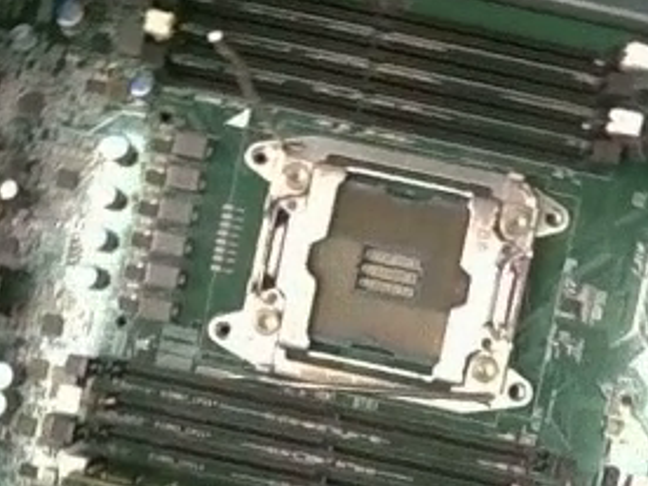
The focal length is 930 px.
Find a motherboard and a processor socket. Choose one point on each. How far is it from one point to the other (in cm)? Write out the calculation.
Motherboard: pixel (315, 299), depth ≈ 29.1 cm
Processor socket: pixel (390, 264), depth ≈ 29.2 cm
Difference in the image plane ≈ 2.6 cm
Depth difference = 29.2 − 29.1 = 0.1 cm
Distance = √(difference in the image plane² + depth difference²) = √(2.6² + 0.1²) = 2.6 cm
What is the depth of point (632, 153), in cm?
27.3
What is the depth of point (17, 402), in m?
0.294
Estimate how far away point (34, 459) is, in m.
0.295
